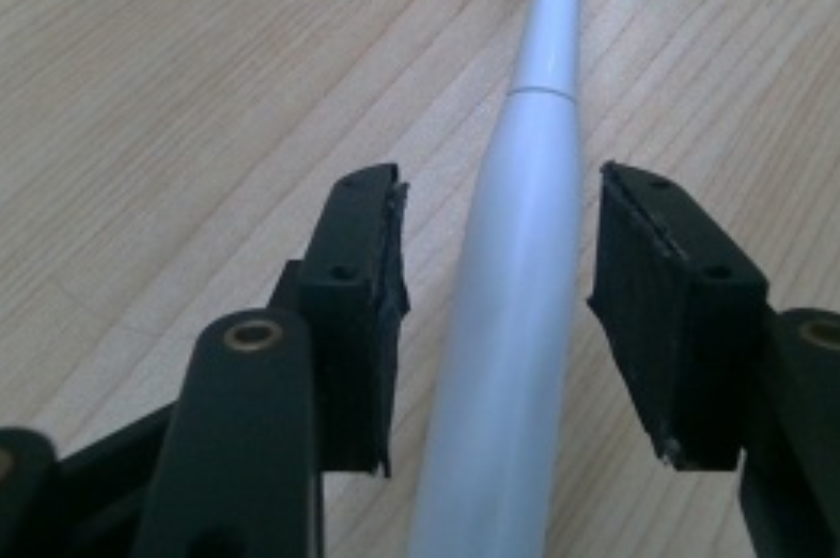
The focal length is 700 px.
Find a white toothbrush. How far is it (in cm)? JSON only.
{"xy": [511, 354], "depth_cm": 13.3}
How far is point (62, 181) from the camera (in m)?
0.165
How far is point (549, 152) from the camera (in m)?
0.152
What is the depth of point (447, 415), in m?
0.133
